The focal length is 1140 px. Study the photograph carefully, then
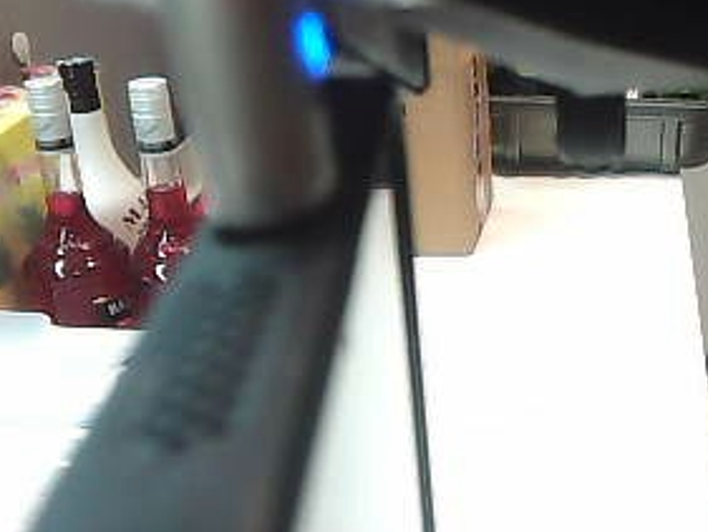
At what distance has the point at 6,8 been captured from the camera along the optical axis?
47.29 inches

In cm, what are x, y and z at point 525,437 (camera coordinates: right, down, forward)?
(14.0, 14.1, 92.9)

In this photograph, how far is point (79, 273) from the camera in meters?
1.00

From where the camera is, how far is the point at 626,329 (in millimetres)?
1093

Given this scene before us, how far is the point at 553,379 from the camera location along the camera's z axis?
1.01 meters

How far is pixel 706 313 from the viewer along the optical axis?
2535 mm

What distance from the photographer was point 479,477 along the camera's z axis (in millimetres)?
880

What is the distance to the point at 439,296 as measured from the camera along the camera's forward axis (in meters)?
1.20

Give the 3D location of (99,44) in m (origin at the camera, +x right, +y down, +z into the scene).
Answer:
(-0.293, -0.258, 1.381)

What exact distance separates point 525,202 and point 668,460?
1.995ft

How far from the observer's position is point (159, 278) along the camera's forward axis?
994 mm

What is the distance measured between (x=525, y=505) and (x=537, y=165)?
2.521 feet

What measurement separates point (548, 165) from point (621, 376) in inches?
22.56

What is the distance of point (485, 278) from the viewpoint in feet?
4.04

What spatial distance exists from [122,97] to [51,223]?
446 millimetres

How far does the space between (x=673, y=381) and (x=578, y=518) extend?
22.1 centimetres

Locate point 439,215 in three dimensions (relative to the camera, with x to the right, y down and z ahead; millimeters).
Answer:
(96, -57, 1287)

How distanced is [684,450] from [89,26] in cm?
84.3
